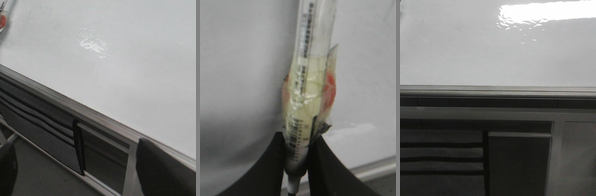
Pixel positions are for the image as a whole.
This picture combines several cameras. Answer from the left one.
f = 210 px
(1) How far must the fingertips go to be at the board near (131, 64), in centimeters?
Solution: 23.4 cm
